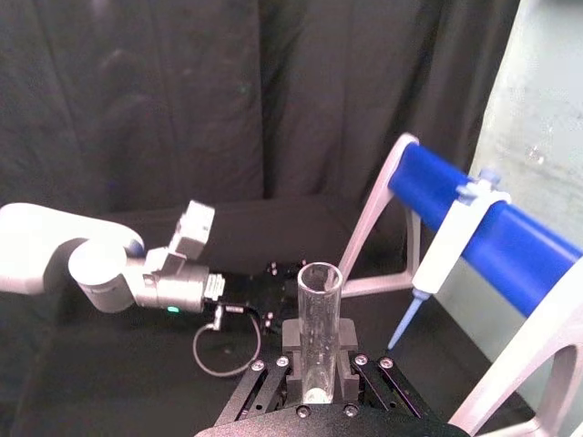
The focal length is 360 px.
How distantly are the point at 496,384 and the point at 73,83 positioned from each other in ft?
2.587

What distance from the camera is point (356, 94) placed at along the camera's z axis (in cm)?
78.1

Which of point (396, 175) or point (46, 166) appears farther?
point (46, 166)

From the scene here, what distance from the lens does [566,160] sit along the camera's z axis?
65.7 centimetres

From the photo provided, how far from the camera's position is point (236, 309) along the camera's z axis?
17.12 inches

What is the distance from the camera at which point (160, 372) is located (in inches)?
18.40

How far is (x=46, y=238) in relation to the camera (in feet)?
1.357

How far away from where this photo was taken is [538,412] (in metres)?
0.406

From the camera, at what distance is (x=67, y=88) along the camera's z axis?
2.178 ft

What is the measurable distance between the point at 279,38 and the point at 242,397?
0.716m

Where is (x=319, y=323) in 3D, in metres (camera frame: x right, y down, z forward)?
(0.011, 0.039, 0.134)

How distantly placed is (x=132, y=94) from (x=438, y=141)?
2.174 feet

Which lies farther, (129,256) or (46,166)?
(46,166)

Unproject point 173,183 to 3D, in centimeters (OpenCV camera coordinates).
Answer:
(-26.5, -8.1, 81.0)

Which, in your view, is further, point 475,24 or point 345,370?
point 475,24

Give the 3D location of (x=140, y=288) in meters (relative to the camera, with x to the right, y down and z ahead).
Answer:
(-0.174, 0.080, 0.414)

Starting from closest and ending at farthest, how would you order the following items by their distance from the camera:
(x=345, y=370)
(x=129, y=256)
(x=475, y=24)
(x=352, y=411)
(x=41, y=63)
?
(x=352, y=411)
(x=345, y=370)
(x=129, y=256)
(x=41, y=63)
(x=475, y=24)

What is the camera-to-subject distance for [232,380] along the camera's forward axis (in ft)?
1.521

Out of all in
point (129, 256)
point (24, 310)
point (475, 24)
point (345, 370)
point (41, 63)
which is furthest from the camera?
point (24, 310)

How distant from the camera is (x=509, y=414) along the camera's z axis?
1.469 ft

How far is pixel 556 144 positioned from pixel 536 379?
1.417 feet

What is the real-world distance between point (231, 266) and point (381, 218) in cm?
46.6

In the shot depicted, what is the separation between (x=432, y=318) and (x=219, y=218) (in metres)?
0.477
